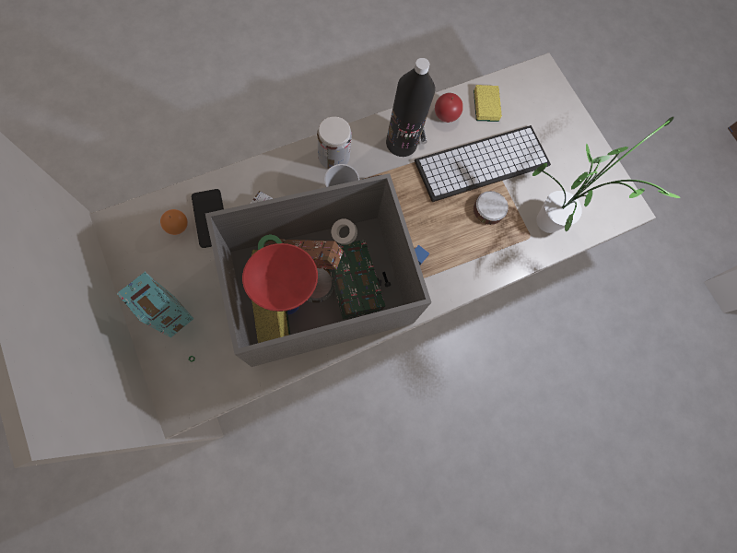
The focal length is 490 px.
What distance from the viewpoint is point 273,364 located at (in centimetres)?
114.9

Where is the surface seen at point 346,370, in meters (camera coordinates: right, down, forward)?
(-0.079, 0.340, 1.774)

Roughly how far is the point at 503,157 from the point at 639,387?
1112 millimetres

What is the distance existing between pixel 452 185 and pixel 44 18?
2.00m

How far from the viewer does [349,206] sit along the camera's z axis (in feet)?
3.79

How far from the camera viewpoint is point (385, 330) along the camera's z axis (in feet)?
3.87

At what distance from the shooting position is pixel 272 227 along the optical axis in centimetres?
114.2

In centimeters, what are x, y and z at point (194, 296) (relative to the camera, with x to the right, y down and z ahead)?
(-42.0, 4.8, 118.0)

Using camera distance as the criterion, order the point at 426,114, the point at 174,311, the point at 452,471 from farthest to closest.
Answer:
1. the point at 452,471
2. the point at 426,114
3. the point at 174,311

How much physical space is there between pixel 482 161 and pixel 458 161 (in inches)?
2.63

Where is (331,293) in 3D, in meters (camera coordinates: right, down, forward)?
(-0.091, 0.042, 1.192)

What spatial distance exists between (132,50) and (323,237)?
1.50 m

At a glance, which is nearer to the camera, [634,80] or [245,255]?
[245,255]

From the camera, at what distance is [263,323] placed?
3.643 feet

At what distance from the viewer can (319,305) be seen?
1.19m

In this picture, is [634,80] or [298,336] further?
[634,80]

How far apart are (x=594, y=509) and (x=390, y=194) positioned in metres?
1.39

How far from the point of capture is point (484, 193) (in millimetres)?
1283

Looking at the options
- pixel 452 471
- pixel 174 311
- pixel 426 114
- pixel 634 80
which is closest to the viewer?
pixel 174 311

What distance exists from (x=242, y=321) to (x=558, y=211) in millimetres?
817

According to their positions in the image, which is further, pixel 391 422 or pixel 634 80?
pixel 634 80

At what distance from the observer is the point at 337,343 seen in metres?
1.16

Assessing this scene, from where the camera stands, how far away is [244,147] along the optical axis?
2.00 metres
